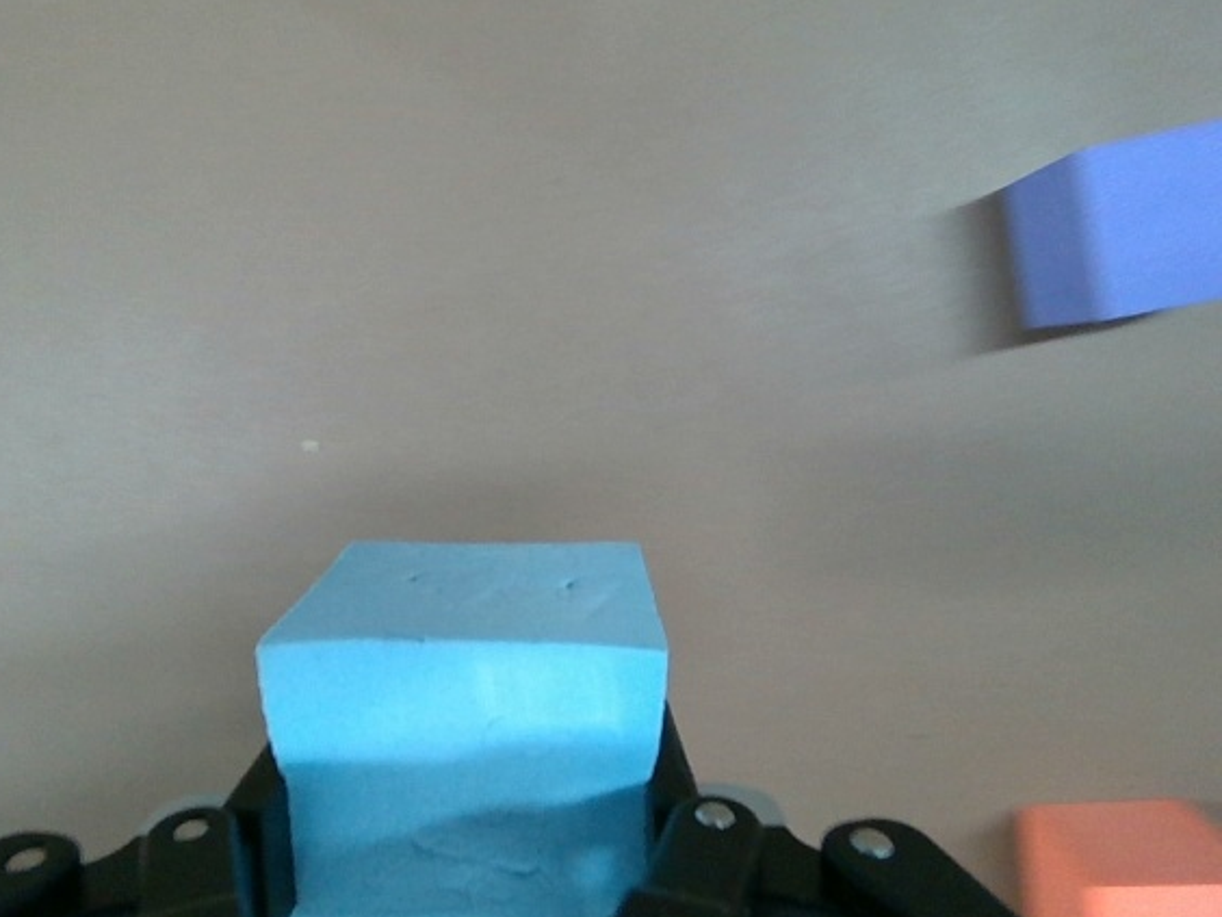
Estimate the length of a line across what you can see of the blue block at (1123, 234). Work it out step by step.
Real size ≈ 6.0 cm
Endpoints: (1107, 143), (1138, 314)
Size in pixels = √((1138 - 1107)² + (314 - 143)²) = 174 px
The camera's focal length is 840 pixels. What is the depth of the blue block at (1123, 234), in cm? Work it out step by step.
Distance from the camera = focal length × real size / size in pixels = 840 × 6.0 / 174 = 29.0 cm
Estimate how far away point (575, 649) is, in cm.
12.2
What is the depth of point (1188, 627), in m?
0.35
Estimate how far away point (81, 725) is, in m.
0.42
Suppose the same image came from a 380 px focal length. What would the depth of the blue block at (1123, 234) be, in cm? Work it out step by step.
Distance from the camera = focal length × real size / size in pixels = 380 × 6.0 / 174 = 13.1 cm
